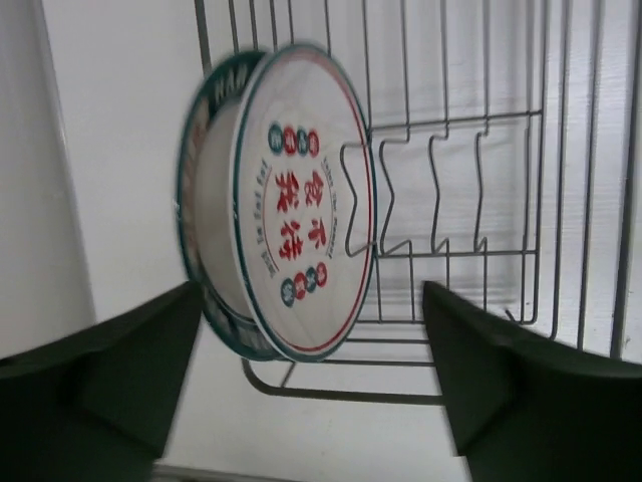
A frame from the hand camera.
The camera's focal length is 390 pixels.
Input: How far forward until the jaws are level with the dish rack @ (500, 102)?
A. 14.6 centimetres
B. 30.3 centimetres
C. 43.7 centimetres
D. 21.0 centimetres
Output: D.
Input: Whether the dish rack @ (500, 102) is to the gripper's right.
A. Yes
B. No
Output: A.
